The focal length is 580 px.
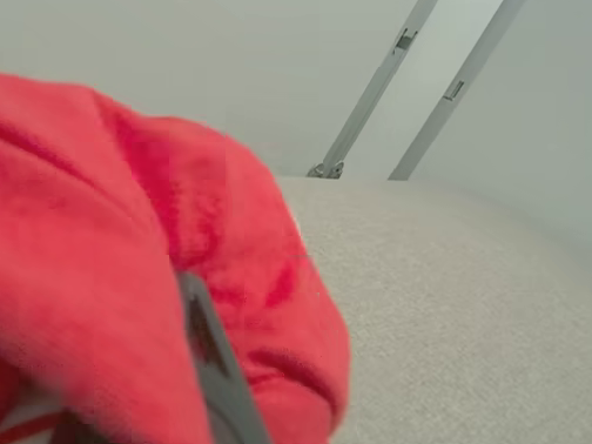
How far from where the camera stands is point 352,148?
1.207 metres

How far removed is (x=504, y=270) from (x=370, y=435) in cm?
34.7

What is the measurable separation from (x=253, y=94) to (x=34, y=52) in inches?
16.00

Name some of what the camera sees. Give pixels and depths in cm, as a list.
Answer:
- seat [533,370]: 42.0 cm

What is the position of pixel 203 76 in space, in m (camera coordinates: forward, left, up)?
(0.833, 0.134, 0.209)

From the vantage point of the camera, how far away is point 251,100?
94.8cm

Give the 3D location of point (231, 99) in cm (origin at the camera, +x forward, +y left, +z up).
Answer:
(90.8, 10.2, 19.1)

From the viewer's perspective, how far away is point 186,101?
0.830 meters

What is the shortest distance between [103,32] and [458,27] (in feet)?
2.106

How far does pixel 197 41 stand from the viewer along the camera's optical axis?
78.2 cm

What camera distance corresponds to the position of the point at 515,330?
46.8 centimetres

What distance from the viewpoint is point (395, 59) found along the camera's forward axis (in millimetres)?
1140

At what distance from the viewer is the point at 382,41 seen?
1.121 metres

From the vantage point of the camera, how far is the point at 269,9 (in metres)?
0.852
